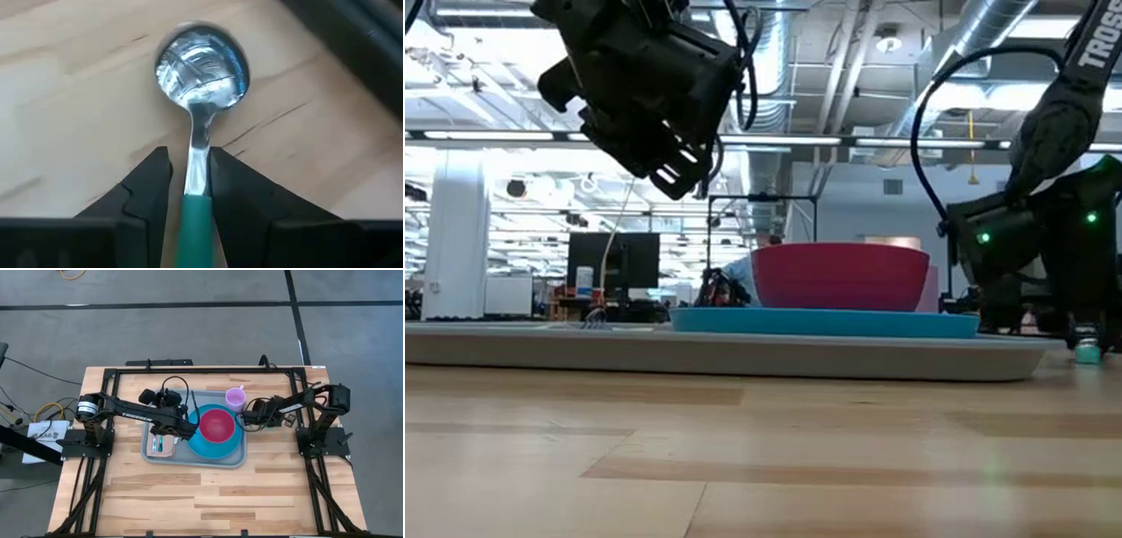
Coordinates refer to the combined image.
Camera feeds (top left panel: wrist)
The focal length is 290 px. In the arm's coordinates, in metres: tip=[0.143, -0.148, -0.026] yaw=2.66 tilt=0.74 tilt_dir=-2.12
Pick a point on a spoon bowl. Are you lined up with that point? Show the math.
Spoon bowl: at (202, 66)
Spot straight below the gripper: (186, 157)
Error right in the picture ≈ 0.004 m
Error up in the picture ≈ 0.030 m
Picture right, in the arm's axes = (cos(yaw), sin(yaw)) = (cos(2.66), sin(2.66)) = (-0.886, 0.463)
Picture up, in the arm's axes = (-sin(yaw), cos(yaw)) = (-0.463, -0.886)
Move = error right × picture right + error up × picture up = 0.004 × (-0.886, 0.463) + 0.030 × (-0.463, -0.886) = (-0.017, -0.025) m
New position = tip + move = (0.143, -0.148) + (-0.017, -0.025) = (0.126, -0.173) m
Distance to move = √((-0.017)² + (-0.025)²) = 0.030 m
Lined up (within 0.02 m)? 0.030 ≥ 0.02, so no
